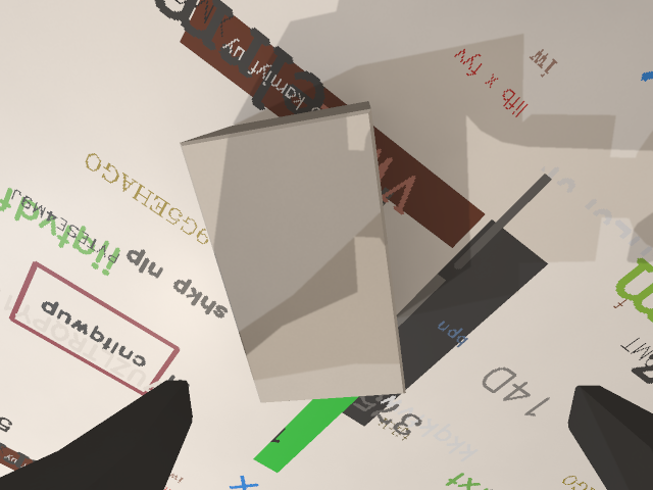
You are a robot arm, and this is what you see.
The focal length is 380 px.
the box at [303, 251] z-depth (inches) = 4.0
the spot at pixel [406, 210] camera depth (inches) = 5.4
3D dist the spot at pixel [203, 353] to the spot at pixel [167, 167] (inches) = 3.3
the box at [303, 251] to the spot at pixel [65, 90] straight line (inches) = 4.1
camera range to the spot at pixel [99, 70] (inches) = 5.0
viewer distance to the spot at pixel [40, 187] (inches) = 5.8
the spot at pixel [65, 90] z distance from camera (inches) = 5.2
